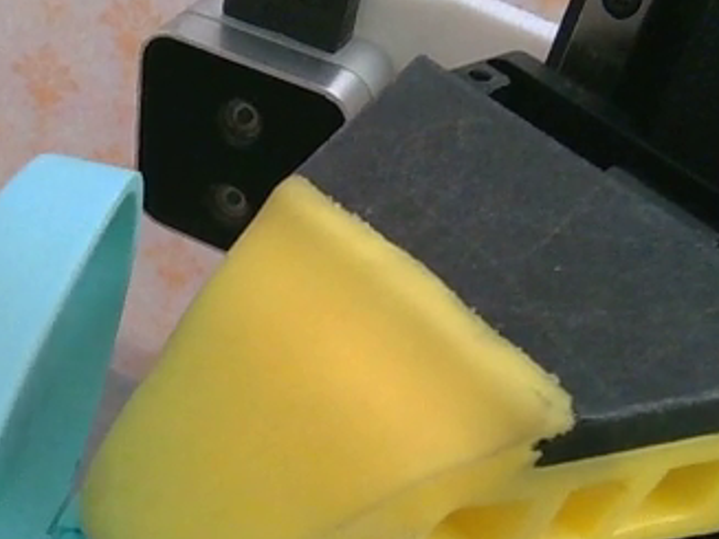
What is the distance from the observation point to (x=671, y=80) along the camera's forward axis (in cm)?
11.3

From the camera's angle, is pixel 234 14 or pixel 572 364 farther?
pixel 234 14

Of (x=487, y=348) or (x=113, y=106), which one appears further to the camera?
(x=113, y=106)

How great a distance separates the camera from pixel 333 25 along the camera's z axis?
0.152 m

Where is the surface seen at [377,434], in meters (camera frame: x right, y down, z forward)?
(0.001, 0.013, 0.068)

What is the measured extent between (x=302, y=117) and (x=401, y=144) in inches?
2.53

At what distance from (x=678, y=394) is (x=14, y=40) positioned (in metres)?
0.728

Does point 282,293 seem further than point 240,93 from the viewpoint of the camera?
No

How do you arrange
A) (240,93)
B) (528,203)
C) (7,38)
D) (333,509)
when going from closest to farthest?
(333,509), (528,203), (240,93), (7,38)

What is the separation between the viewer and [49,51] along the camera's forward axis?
698 millimetres

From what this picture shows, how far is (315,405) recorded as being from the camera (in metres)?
0.070

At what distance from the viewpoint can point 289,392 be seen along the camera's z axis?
7.1 centimetres

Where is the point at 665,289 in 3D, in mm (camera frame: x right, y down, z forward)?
(27, 2, 83)

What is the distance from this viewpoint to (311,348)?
0.237ft

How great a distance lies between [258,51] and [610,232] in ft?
0.281

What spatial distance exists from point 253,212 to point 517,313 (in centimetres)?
9.9

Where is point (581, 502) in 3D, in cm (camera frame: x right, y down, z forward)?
(2.1, 2.2, 8.1)

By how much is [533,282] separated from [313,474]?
0.026 m

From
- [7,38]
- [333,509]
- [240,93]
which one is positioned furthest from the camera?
[7,38]

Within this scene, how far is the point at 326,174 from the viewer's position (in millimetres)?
85

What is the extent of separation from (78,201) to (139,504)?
0.026 metres

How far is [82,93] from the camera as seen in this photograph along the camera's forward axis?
0.708 meters

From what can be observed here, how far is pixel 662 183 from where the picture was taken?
0.368ft
